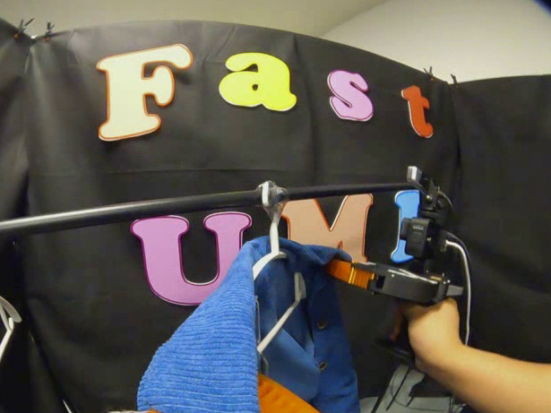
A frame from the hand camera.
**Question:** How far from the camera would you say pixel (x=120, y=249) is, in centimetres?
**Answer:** 63.2 centimetres

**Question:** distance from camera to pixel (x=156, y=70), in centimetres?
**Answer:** 65.2 centimetres

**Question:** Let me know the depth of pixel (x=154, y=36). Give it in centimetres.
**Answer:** 64.4 centimetres

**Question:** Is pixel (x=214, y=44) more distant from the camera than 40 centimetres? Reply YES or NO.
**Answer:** YES

